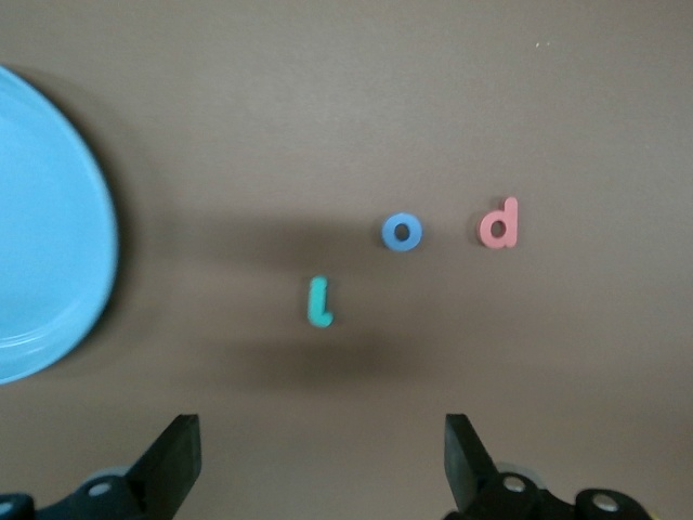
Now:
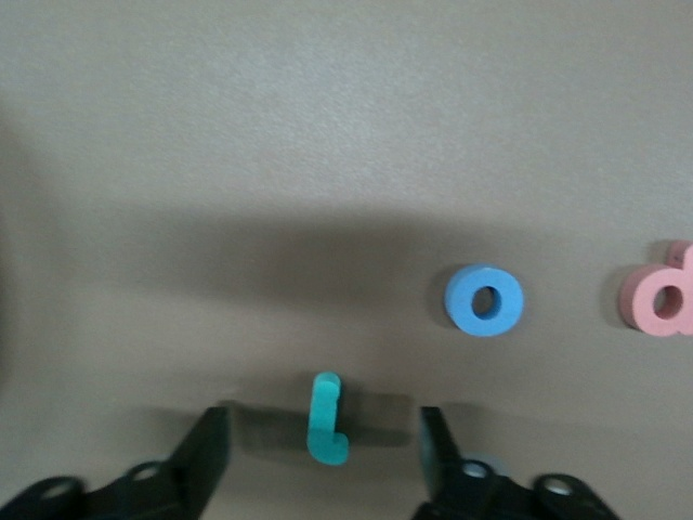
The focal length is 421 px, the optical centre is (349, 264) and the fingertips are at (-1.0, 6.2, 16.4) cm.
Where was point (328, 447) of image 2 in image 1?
[321, 317]
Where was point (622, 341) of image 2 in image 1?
[476, 252]
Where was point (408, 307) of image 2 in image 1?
[362, 238]
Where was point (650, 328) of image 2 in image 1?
[490, 244]
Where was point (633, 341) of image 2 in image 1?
[482, 252]
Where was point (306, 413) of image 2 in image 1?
[308, 300]
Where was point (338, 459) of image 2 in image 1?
[326, 323]
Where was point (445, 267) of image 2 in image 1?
[380, 214]
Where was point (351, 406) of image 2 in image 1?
[332, 294]
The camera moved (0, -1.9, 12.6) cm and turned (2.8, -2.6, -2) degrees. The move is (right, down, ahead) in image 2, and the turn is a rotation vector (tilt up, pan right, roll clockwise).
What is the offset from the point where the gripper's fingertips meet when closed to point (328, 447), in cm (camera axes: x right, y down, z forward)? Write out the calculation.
Match in image 1: (321, 317)
Lens distortion: small
Without the rotation = (321, 317) rotated by (-2.8, 2.6, 2) degrees = (338, 337)
Shift in y = 337 - 447 = -110 px
Pixels from centre = 337 - 264 = 73 px
Depth = (focal length × move down - pixels from centre × move ahead) / shift = (421 × (-1.9) - 73 × 12.6) / (-110) = (-799.9 - 919.8) / (-110) = -1719.7 / (-110) = 15.6 cm
Right of the camera = (x - centre x) × depth / focal length = (328 - 349) × 15.6 / 421 = -0.8 cm
Down from the camera = (y - centre y) × depth / focal length = (447 - 264) × 15.6 / 421 = 6.8 cm
Offset = (right, down, depth) - fingertips = (-0.8, 6.8, 15.6) - (-1.0, 6.2, 16.4) = (0.2, 0.6, -0.8) cm
Between the fingers? yes
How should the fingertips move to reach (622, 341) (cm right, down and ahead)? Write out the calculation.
Match in image 1: (476, 252)
Lens distortion: small
Without the rotation = (476, 252) rotated by (-2.8, 2.6, 2) degrees = (497, 277)
Shift in x = 497 - 622 = -125 px
Pixels from centre = 497 - 349 = 148 px
Depth = (focal length × move right - pixels from centre × move ahead) / shift = (421 × 0 - 148 × 12.6) / (-125) = (0 - 1864.8) / (-125) = -1864.8 / (-125) = 14.9 cm
Right of the camera ≈ 9.8 cm
Down from the camera ≈ 2.8 cm
Offset = (right, down, depth) - fingertips = (9.8, 2.8, 14.9) - (-1.0, 6.2, 16.4) = (10.8, -3.4, -1.5) cm
Between the fingers? no
